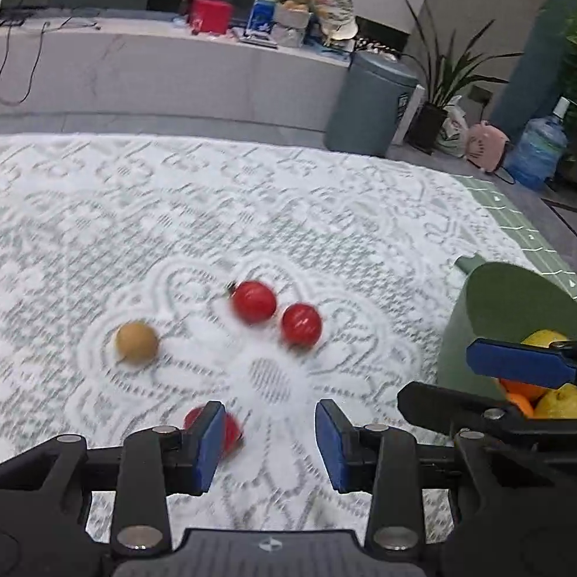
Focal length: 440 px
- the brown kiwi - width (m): 0.03
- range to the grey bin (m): 1.41
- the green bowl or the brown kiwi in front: brown kiwi
